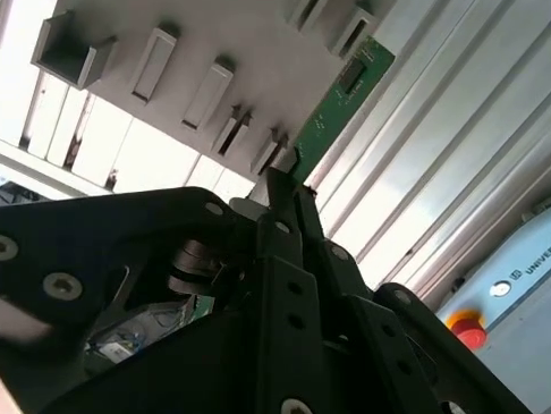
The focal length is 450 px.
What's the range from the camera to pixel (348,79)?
The depth is 165 millimeters.
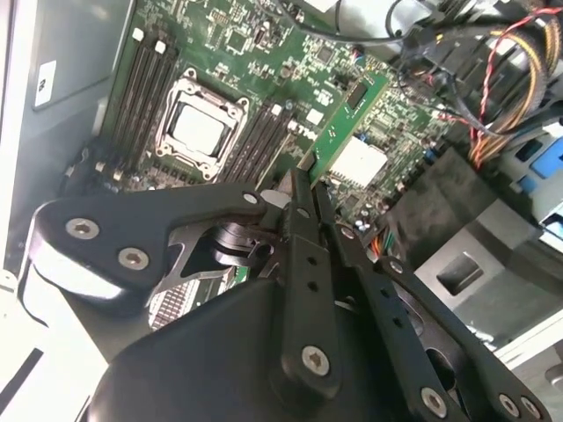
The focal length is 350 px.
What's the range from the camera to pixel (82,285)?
The depth is 70 millimeters.
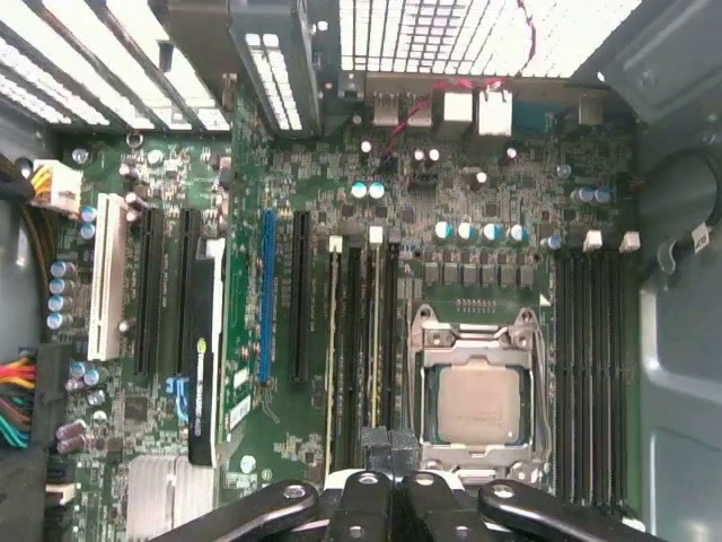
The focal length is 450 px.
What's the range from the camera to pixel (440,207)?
The depth is 248 millimeters.
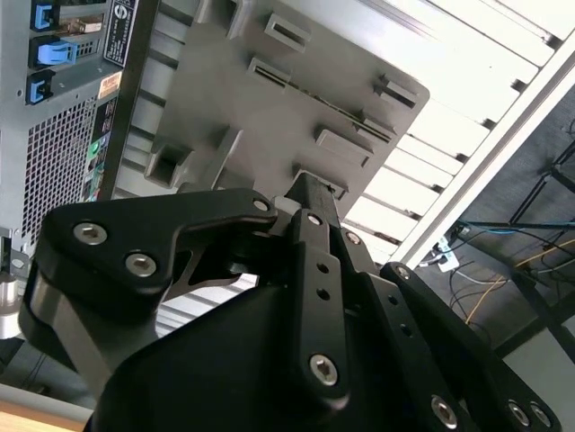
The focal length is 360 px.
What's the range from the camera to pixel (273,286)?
The depth is 93 millimeters.
